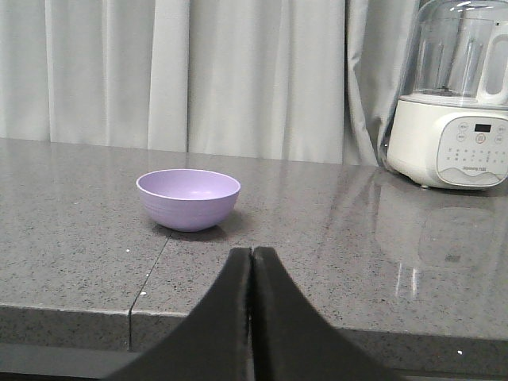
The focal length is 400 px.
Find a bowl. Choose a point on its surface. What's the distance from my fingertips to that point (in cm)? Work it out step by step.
Where the fingertips would meet: pixel (254, 277), depth ≈ 12.0 cm
Bowl: pixel (186, 200), depth ≈ 45.7 cm
Forward = object depth - fingertip depth = 45.7 - 12.0 = 33.7 cm
Right of the fingertips ≈ -7.9 cm
Down from the fingertips ≈ -0.4 cm
Straight-line distance = √(forward² + right² + down²) = √(33.7² + (-7.9)² + (-0.4)²) = 34.6 cm
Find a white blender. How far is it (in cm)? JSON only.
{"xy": [448, 138], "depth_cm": 73.9}
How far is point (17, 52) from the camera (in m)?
0.911
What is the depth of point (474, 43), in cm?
77.5
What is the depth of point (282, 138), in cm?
96.9
